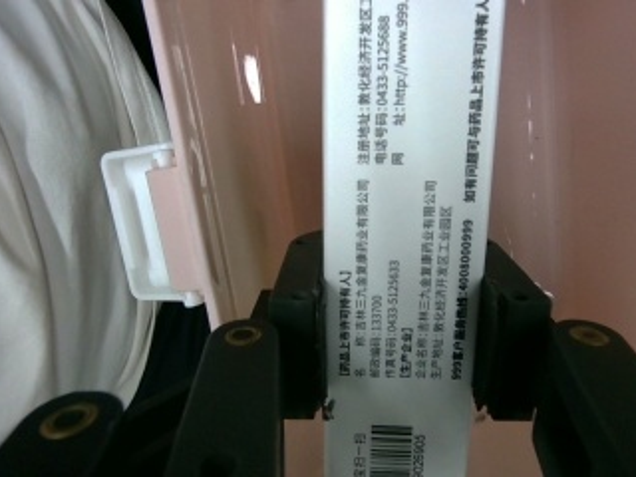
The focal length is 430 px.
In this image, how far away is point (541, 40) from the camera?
0.687 ft

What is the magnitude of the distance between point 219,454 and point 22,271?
22.7 cm

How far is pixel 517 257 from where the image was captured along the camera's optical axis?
232 mm

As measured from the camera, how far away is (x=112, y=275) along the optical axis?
277mm

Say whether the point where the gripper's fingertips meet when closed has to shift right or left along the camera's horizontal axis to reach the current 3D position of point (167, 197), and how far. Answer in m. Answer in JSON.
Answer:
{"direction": "left", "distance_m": 0.054}

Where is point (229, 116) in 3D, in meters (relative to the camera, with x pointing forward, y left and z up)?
(0.132, 0.026, 0.037)

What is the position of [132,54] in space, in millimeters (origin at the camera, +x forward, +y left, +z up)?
(278, 115, 115)

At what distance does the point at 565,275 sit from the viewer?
0.230m

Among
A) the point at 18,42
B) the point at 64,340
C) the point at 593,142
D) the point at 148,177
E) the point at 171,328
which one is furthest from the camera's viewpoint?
the point at 171,328

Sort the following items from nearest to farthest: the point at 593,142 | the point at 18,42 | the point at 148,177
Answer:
the point at 148,177
the point at 593,142
the point at 18,42

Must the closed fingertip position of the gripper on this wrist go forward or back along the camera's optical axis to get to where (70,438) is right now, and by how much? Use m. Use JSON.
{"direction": "back", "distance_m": 0.056}

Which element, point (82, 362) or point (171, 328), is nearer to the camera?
point (82, 362)

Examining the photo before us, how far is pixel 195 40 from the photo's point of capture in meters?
0.116

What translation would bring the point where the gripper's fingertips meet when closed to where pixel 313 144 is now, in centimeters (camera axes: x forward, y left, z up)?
(11.6, 2.0, 5.6)

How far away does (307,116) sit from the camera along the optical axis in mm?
226

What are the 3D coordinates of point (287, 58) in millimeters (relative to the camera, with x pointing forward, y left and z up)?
(221, 15, 92)

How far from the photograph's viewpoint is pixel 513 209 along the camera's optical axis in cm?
22.7

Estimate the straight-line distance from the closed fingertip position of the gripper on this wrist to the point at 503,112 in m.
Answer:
0.151

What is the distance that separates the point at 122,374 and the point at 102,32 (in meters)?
0.223

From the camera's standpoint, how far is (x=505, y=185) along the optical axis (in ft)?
0.737

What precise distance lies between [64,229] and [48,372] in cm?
8.2

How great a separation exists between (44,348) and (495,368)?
25.2cm

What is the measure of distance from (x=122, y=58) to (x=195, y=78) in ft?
0.633

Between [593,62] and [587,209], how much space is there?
0.238 feet

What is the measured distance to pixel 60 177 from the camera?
23.8 cm

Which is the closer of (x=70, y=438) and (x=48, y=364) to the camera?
(x=70, y=438)

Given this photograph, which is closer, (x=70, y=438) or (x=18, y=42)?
(x=70, y=438)
